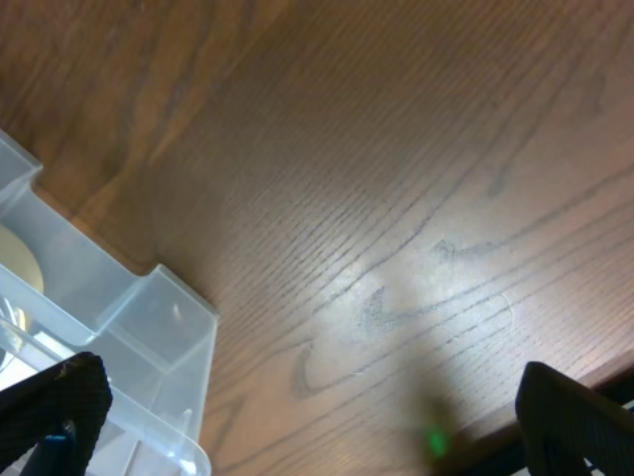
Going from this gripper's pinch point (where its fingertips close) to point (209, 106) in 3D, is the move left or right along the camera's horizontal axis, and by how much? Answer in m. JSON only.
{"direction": "left", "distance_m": 0.065}

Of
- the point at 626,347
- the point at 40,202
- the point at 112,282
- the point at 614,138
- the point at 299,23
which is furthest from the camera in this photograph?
the point at 626,347

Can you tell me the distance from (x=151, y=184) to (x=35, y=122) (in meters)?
0.083

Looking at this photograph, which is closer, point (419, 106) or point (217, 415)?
point (419, 106)

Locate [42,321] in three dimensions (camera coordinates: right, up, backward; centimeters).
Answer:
(-14.3, -4.4, -21.9)

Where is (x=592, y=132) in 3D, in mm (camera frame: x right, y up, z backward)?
(174, 66, -273)

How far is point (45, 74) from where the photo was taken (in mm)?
260

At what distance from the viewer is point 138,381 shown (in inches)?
14.10

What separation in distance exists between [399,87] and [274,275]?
0.157 m

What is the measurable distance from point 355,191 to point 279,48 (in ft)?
0.334

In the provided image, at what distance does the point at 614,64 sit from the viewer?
25.5 centimetres

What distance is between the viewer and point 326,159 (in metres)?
0.282

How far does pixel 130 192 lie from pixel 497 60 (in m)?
0.251

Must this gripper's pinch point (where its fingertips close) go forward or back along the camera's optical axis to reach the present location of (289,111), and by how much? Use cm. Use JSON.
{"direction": "forward", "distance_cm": 17.4}

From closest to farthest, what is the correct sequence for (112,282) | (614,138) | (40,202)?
(614,138) → (40,202) → (112,282)

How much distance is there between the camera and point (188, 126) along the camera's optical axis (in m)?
0.274

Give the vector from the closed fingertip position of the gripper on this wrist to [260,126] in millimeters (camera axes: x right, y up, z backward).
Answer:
(-33, 106, -178)

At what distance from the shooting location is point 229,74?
10.22 inches

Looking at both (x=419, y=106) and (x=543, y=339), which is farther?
(x=543, y=339)

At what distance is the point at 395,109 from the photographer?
0.268m

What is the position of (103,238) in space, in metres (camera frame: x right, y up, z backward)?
(-0.157, 0.000, -0.310)

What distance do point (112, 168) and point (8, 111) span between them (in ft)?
0.239

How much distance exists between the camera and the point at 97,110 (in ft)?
0.885

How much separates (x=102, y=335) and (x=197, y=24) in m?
0.246

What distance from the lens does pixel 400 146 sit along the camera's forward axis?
0.278 metres

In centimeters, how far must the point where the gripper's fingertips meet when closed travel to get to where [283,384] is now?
28.9

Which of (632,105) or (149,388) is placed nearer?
(632,105)
